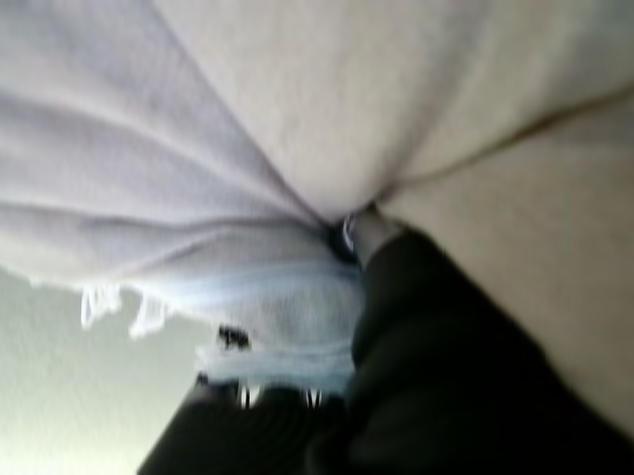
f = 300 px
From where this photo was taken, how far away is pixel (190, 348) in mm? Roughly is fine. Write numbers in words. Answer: five hundred sixty-seven millimetres
